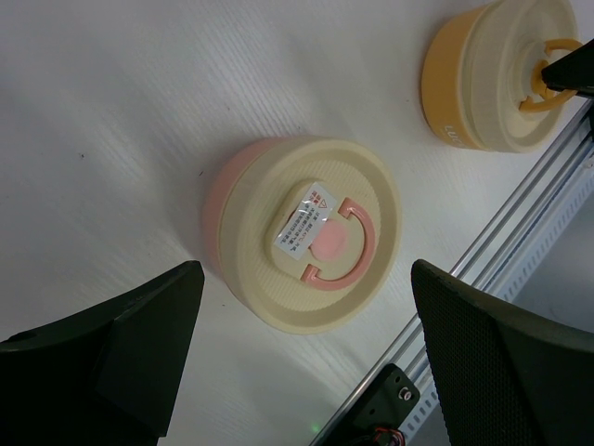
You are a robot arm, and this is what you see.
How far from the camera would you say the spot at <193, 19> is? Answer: 20.4 cm
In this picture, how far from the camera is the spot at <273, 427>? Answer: 30.5 cm
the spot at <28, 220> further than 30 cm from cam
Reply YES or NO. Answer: NO
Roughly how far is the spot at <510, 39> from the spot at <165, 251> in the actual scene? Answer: 27.2 cm
